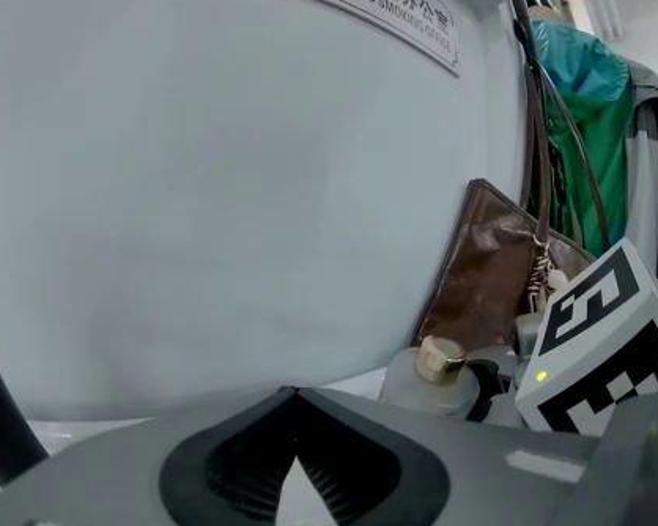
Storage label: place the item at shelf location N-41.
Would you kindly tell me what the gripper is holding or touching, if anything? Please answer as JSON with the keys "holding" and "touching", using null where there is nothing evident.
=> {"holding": null, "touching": null}
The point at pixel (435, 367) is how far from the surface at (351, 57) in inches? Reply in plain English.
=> Straight-line distance, the surface at (351, 57) to the point at pixel (435, 367): 9.8 inches.
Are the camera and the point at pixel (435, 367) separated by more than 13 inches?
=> No
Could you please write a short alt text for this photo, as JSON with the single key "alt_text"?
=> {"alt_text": "Gripper's view of a pale wall with a sign at the top, and a brown bag and assorted items on the right."}
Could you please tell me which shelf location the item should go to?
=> The item should go to shelf location N-41.
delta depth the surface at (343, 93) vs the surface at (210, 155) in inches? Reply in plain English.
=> The depth gap between the surface at (210, 155) and the farther surface at (343, 93) is 1.6 inches.
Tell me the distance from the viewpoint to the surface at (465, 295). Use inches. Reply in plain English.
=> The range from the camera to the surface at (465, 295) is 10.4 inches.
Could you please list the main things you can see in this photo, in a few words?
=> Wall, sign, brown bag, hanging clothes or fabric, gold-capped container, patterned white box, gripper.
